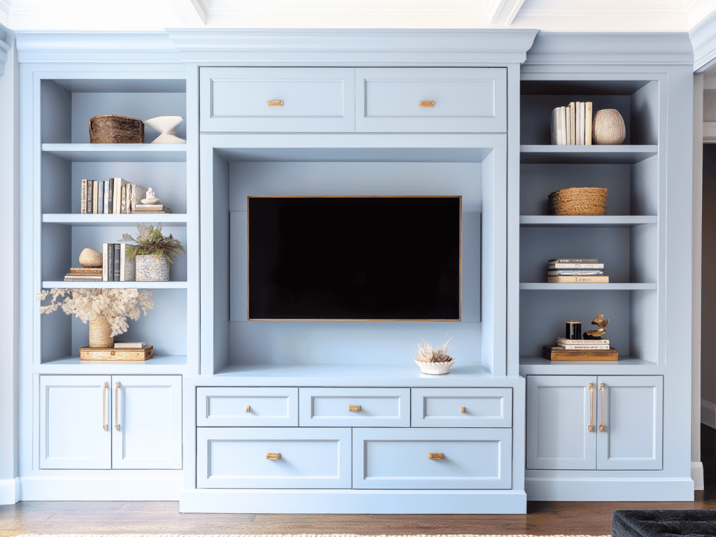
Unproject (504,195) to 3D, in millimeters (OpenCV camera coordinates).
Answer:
(779, -389, 2623)

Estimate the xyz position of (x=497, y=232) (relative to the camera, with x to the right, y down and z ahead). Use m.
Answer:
(0.74, -0.19, 2.63)

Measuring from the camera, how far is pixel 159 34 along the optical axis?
8.64ft

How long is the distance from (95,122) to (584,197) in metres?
2.76

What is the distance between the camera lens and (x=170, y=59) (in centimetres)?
268

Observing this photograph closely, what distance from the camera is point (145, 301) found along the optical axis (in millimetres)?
2857

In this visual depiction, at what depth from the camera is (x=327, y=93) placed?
2.61m

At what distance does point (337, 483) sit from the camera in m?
2.59

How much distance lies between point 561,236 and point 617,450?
1260 mm

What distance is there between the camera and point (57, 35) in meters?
2.63

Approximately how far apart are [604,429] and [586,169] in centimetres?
154

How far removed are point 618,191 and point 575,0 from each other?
3.72 ft

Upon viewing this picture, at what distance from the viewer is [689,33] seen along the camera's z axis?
2641mm

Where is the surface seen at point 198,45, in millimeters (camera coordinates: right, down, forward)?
(-829, -1159, 2559)

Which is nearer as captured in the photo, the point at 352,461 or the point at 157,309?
the point at 352,461

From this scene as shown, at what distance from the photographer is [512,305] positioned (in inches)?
104

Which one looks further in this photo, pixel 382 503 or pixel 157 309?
pixel 157 309

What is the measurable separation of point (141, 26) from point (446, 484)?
2975 millimetres

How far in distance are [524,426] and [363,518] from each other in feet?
3.14

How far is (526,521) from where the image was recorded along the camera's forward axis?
8.18ft
